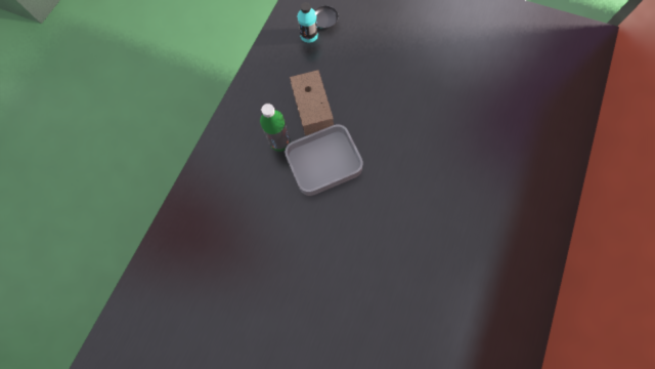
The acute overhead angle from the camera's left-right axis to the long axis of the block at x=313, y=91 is 75°.
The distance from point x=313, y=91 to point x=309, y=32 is 226 millimetres.
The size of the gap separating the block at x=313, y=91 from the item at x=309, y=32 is 154 millimetres.
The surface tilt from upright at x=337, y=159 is 90°.
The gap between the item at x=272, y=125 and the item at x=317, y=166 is 10 millimetres.
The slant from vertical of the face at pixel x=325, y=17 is 90°.
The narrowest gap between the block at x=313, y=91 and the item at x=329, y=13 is 192 millimetres.
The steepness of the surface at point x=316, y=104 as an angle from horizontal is 0°.
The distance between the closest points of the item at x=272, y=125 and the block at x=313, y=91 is 46 millimetres.
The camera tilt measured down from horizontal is 72°.
